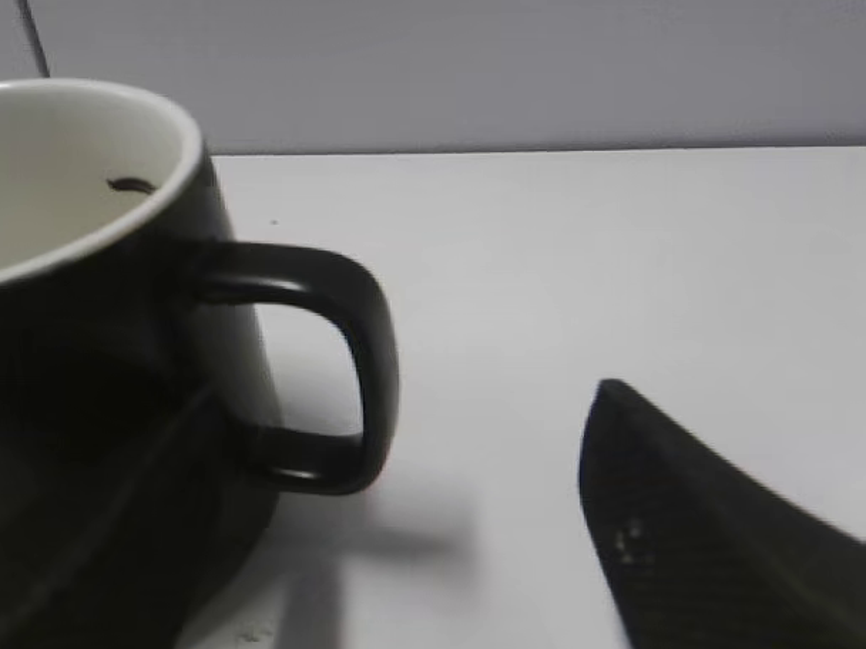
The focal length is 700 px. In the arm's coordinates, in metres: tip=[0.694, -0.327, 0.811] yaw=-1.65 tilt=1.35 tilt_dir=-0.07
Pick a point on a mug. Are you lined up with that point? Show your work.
Mug: at (83, 366)
Where the gripper would land if lowered straight down: (412, 575)
Error right in the picture ≈ -0.045 m
Error up in the picture ≈ -0.008 m, ignoring height (the point only appears above the landing spot because of the viewpoint)
Picture right, in the arm's axes = (cos(yaw), sin(yaw)) = (cos(-1.65), sin(-1.65)) = (-0.079, -0.997)
Picture up, in the arm's axes = (-sin(yaw), cos(yaw)) = (0.997, -0.079)
Move = error right × picture right + error up × picture up = -0.045 × (-0.079, -0.997) + (-0.008) × (0.997, -0.079) = (-0.004, 0.045) m
Goal = tip + move = (0.694, -0.327) + (-0.004, 0.045) = (0.690, -0.282) m
Distance to move = √((-0.004)² + 0.045²) = 0.045 m
Lined up (within 0.02 m)? 0.045 ≥ 0.02, so no
